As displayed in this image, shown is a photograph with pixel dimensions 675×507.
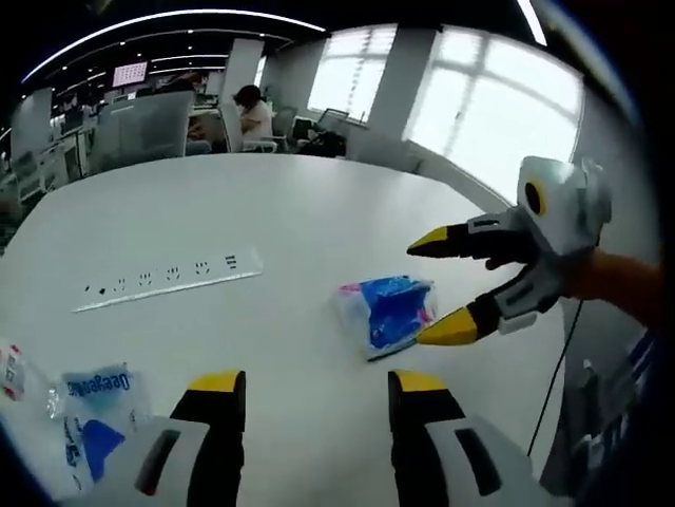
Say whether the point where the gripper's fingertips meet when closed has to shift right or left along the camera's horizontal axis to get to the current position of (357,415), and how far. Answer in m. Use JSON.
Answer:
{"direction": "right", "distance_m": 0.034}

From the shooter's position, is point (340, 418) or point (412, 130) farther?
point (412, 130)

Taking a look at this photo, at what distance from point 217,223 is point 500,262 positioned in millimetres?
417

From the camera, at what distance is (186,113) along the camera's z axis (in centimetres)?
57.7

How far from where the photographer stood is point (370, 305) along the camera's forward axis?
0.25 metres

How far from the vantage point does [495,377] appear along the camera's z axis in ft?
0.83

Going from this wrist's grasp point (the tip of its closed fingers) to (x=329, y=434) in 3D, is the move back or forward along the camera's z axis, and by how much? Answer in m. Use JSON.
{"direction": "forward", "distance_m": 0.045}

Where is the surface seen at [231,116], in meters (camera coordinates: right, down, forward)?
(-0.661, -1.055, 1.208)

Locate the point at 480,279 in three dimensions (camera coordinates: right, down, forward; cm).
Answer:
(38.8, 2.9, 46.8)

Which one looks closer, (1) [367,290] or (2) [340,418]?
(2) [340,418]

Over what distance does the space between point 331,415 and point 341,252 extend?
0.866ft

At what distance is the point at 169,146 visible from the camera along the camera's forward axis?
0.60 m

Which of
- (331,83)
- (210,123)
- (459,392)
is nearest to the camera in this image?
(459,392)

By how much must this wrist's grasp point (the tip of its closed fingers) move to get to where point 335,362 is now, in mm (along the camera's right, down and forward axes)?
(13, 54, 108)

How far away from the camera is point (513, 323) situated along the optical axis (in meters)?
0.12

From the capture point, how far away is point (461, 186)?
73.73 inches

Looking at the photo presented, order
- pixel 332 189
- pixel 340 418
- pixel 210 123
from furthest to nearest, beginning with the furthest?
1. pixel 210 123
2. pixel 332 189
3. pixel 340 418

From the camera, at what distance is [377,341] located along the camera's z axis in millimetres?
245

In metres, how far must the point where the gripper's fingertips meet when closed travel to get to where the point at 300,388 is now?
0.10

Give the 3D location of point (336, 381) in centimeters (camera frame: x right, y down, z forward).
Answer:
(1.1, 12.0, 21.5)

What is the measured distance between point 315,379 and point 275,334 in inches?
2.67

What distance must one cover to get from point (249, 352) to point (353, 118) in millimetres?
3747

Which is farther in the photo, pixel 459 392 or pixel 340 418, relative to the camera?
pixel 459 392

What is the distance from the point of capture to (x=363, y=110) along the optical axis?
2807mm

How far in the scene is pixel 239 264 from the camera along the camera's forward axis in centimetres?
30.5

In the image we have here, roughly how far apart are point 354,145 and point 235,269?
139.8cm

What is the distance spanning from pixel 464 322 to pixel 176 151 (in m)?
0.96
